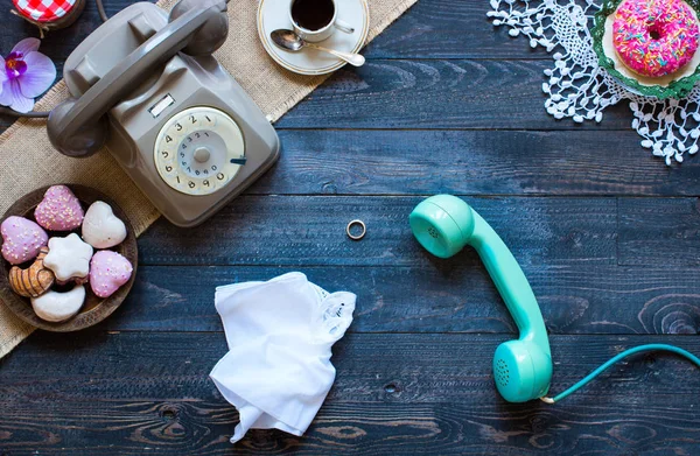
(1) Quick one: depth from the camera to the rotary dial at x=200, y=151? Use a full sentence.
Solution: From the lens, the rotary dial at x=200, y=151 is about 100.6 centimeters away.
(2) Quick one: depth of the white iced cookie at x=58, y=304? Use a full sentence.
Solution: From the lens, the white iced cookie at x=58, y=304 is about 103.1 centimeters away.
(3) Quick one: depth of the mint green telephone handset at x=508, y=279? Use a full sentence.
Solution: From the lens, the mint green telephone handset at x=508, y=279 is about 104.9 centimeters away.
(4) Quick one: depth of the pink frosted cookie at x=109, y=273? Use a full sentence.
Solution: From the lens, the pink frosted cookie at x=109, y=273 is about 103.4 centimeters away.
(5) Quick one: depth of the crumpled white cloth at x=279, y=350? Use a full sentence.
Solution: From the lens, the crumpled white cloth at x=279, y=350 is about 105.8 centimeters away.
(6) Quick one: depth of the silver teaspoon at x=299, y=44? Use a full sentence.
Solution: From the lens, the silver teaspoon at x=299, y=44 is about 106.8 centimeters away.
